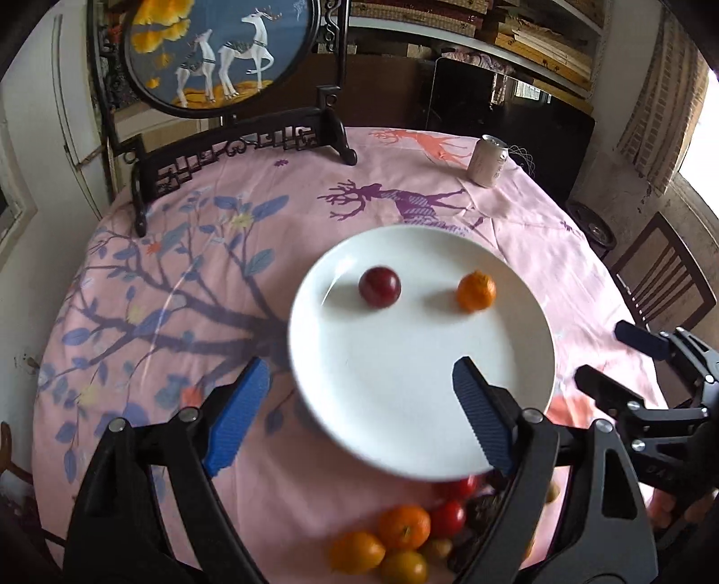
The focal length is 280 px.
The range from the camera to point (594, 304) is 0.296 m.
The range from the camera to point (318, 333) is 0.235 m.
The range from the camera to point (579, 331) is 0.270 m.
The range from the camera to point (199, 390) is 0.202 m.
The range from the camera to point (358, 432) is 0.183 m.
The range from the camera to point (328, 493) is 0.165 m.
